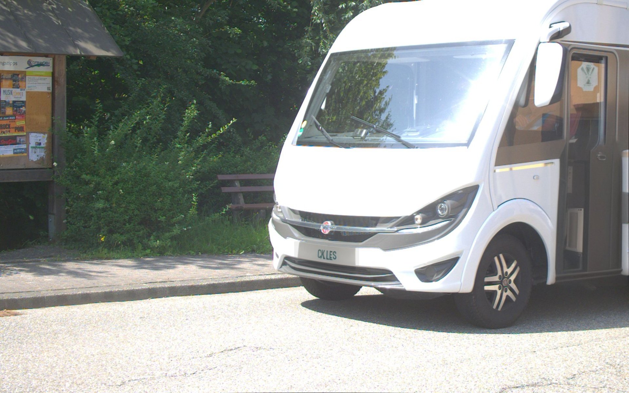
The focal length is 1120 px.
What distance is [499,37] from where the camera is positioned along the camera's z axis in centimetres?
915

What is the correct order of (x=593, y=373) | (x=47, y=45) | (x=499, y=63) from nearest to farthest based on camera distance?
1. (x=593, y=373)
2. (x=499, y=63)
3. (x=47, y=45)

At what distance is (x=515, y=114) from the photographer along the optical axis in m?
10.7

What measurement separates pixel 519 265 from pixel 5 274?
4.48 m

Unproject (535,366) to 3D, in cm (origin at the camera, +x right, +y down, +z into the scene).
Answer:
(144, 112, 724)

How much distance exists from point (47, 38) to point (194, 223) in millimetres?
2742

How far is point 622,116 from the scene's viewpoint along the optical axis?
32.4ft

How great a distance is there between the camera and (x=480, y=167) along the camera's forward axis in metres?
8.51

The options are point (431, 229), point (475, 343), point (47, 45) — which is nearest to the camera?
point (475, 343)

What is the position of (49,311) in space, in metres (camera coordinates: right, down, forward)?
(-2.10, 0.94, 8.97)

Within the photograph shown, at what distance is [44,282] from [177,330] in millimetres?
1896

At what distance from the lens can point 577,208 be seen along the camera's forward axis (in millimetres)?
8722

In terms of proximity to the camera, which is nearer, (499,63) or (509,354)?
(509,354)

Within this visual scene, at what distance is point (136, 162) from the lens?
463 inches

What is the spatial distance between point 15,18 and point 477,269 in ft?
18.4

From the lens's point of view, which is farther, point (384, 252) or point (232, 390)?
point (384, 252)

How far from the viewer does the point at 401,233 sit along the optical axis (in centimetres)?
882

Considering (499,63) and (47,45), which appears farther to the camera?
(47,45)

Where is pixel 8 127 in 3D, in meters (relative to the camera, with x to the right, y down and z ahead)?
(-3.15, -0.67, 11.62)

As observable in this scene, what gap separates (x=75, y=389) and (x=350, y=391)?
5.04 ft

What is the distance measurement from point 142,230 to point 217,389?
564cm

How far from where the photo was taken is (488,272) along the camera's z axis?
8466mm

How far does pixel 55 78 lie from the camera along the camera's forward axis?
1191cm
